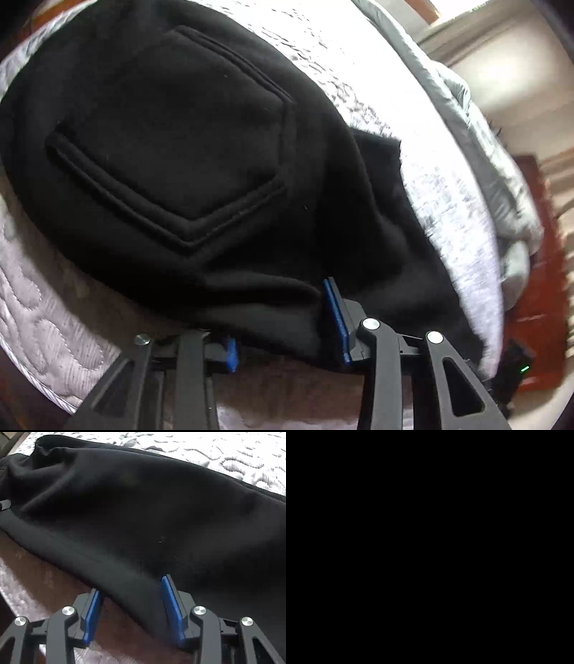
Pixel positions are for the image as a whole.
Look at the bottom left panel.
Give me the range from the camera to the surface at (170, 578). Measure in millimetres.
113 millimetres
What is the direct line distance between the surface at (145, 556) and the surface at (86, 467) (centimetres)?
12.5 centimetres
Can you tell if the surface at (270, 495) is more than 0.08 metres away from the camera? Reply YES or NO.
YES
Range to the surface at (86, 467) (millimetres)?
167 millimetres
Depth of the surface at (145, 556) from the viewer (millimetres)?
136 millimetres
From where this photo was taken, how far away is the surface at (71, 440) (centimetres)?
21.3 centimetres
